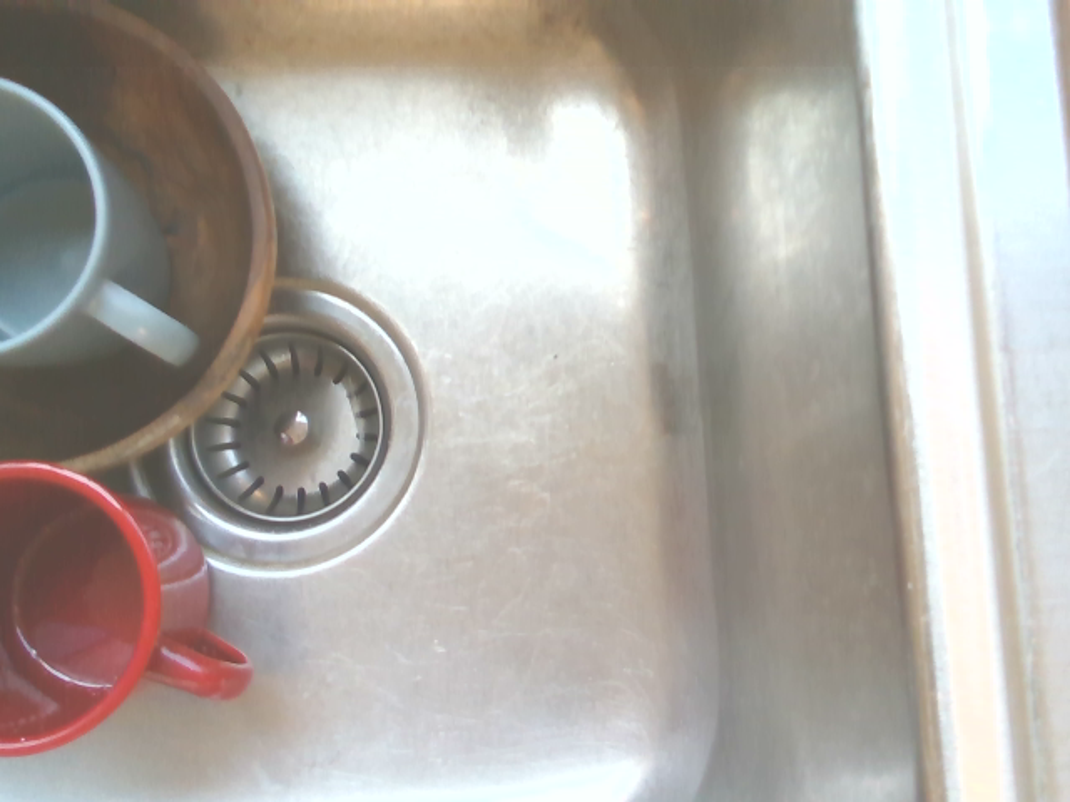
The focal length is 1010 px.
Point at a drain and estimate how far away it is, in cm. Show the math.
Position in the image: (288, 446)
Endpoints: (237, 510), (356, 358)
Apparent size = √((356 − 237)² + (510 − 358)²) = 193 px
Real size ≈ 7.2 cm
Depth = focal length × real size / apparent size = 1010 × 7.2 / 193 = 37.7 cm
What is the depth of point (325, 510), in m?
0.382
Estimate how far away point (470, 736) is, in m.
0.375
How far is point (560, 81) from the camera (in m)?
0.396
